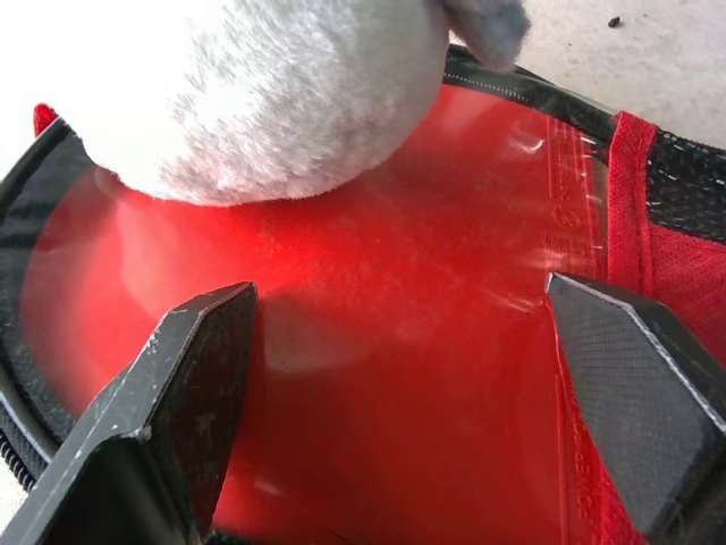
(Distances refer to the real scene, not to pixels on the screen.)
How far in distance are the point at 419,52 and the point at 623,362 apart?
63mm

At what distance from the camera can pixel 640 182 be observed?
0.399ft

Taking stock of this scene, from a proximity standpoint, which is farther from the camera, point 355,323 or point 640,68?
point 640,68

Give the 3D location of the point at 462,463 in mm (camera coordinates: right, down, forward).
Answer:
(19, 37, 88)

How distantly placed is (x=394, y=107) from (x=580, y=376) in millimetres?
63

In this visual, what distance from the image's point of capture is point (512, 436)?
0.296 ft

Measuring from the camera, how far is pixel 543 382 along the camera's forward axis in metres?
0.096

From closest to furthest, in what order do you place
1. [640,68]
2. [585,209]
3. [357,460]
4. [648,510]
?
[648,510]
[357,460]
[585,209]
[640,68]

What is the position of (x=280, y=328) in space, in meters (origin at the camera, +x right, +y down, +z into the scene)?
(-0.019, 0.012, 0.103)

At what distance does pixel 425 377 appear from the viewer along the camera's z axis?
0.317 ft

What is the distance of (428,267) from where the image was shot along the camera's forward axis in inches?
4.37

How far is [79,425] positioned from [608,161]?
0.137 m

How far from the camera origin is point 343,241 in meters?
0.114

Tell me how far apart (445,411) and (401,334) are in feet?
0.064

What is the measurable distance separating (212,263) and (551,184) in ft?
0.310

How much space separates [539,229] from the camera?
0.118 meters

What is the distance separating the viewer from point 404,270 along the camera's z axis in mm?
110

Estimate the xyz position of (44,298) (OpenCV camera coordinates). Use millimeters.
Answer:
(-77, 5, 106)

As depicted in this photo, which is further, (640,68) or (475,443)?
(640,68)

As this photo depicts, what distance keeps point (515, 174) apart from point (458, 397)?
68 millimetres

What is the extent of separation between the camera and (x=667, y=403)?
61 millimetres

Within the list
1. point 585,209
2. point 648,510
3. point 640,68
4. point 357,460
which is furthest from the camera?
point 640,68
